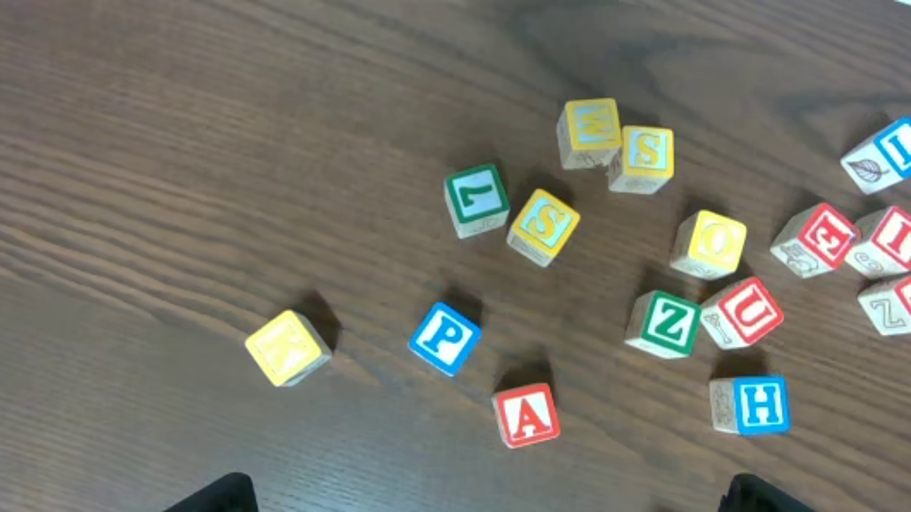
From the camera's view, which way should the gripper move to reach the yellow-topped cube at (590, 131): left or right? right
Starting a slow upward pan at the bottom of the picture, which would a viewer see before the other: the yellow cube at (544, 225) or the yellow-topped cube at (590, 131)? the yellow cube
